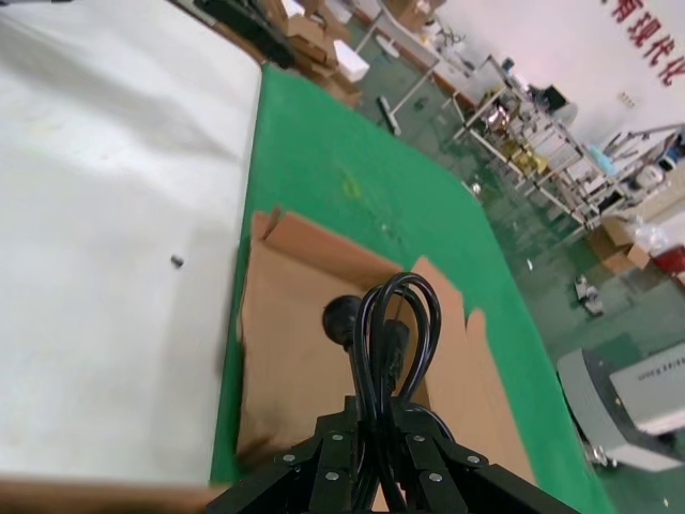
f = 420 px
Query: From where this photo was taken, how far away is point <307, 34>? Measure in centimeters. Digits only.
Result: 162.2
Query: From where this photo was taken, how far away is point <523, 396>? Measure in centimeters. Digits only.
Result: 62.5
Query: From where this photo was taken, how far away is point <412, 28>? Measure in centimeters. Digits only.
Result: 258.1
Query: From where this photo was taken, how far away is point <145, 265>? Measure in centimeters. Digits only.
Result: 37.9
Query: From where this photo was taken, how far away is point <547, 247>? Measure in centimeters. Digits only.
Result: 400.1
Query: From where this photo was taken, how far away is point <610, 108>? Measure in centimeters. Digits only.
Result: 507.8
